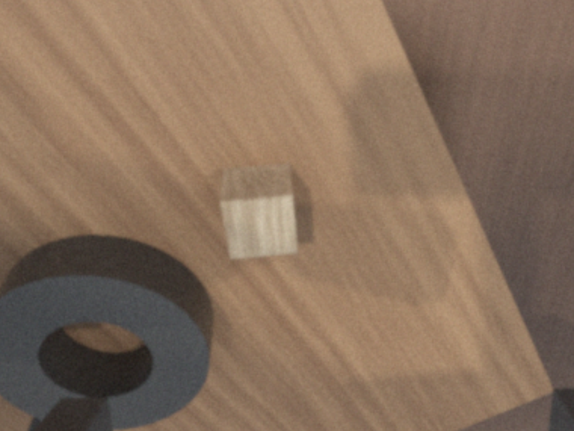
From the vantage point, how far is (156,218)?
166 millimetres

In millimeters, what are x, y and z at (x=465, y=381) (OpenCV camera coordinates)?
(71, 66, 213)

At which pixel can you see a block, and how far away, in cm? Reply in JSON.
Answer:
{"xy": [259, 210], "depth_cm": 14.4}

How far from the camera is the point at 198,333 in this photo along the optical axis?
16.6 cm

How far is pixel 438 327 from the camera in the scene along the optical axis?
0.196 meters

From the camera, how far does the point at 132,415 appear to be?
184mm

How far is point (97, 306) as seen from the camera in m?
0.158

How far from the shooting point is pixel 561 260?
0.182 meters

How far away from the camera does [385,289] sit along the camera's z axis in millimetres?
185

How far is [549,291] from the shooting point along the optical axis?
18.9cm

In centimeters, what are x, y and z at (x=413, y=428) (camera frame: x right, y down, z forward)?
(5.3, 8.9, 22.7)
